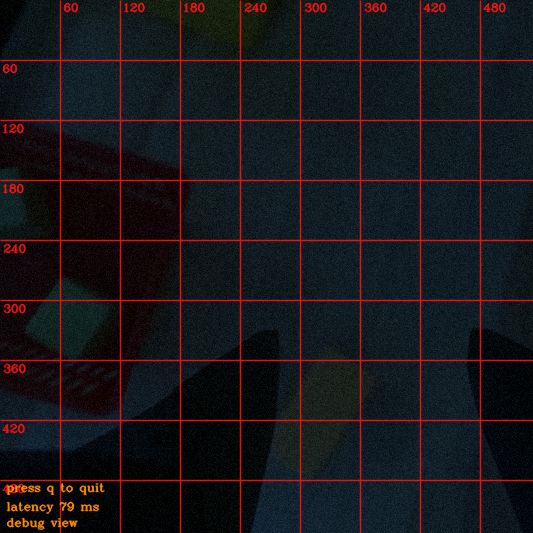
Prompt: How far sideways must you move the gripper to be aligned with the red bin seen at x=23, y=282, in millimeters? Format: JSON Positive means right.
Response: {"right_mm": -181}

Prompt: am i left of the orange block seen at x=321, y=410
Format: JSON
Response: {"answer": false}

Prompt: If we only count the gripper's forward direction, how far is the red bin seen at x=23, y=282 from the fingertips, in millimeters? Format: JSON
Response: {"answer_mm": 144}

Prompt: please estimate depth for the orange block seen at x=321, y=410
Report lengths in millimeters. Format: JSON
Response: {"answer_mm": 239}

